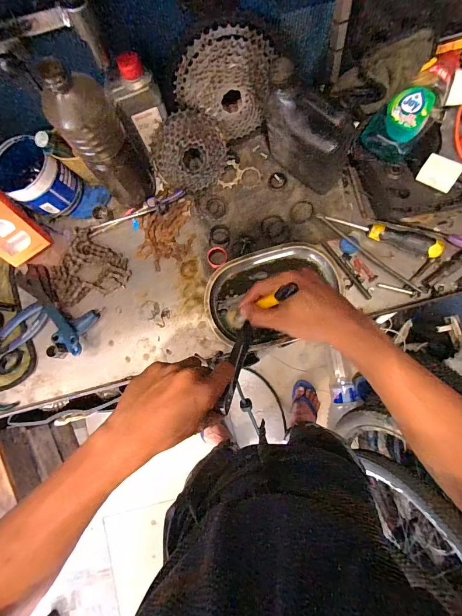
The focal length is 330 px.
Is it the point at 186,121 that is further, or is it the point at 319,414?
the point at 319,414

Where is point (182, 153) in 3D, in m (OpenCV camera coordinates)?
(-0.076, -0.245, 0.523)

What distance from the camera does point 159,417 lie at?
315mm

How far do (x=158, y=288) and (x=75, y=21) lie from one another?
35.8 centimetres

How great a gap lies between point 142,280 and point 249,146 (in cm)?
30.9

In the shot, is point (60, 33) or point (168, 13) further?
point (168, 13)

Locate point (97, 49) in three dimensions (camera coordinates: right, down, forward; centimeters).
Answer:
(-16.6, -32.2, 41.1)

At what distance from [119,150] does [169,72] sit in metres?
0.140

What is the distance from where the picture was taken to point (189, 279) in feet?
1.882

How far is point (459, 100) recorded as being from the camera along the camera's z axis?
499 mm

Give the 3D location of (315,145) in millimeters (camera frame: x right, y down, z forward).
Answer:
(112, -216, 439)

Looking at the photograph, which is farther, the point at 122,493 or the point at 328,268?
the point at 122,493

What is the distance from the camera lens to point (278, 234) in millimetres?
565

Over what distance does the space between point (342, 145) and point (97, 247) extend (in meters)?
0.446

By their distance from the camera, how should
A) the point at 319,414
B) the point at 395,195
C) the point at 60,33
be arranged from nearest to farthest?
the point at 60,33 → the point at 395,195 → the point at 319,414

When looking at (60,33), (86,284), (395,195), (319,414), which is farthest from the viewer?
(319,414)

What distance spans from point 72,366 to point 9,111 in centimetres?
40.7

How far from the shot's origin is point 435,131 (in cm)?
49.1

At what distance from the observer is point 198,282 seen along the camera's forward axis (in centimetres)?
57.0

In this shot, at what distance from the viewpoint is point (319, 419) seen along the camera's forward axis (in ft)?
4.226

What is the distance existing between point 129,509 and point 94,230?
1.224m

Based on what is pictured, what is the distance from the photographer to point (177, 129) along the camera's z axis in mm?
514

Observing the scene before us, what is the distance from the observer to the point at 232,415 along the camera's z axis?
4.535 ft
